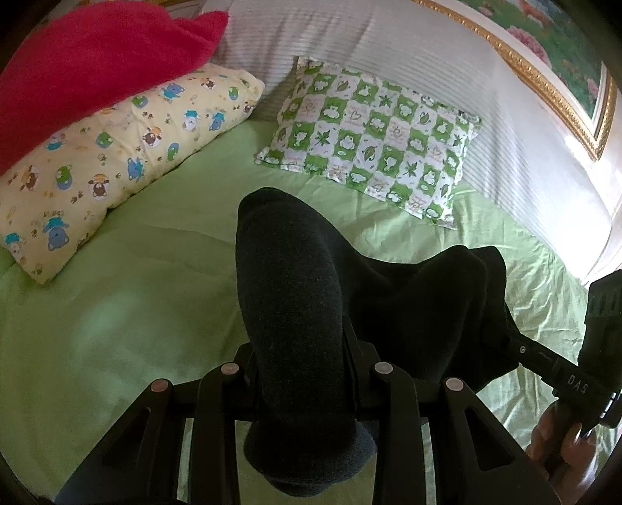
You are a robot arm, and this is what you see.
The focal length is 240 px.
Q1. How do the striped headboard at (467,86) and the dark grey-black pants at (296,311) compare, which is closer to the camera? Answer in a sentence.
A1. Pretty sure it's the dark grey-black pants.

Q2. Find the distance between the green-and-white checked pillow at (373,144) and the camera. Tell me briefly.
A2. 32.0 cm or so.

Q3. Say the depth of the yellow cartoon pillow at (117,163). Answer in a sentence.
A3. The yellow cartoon pillow at (117,163) sits about 19.9 cm away.

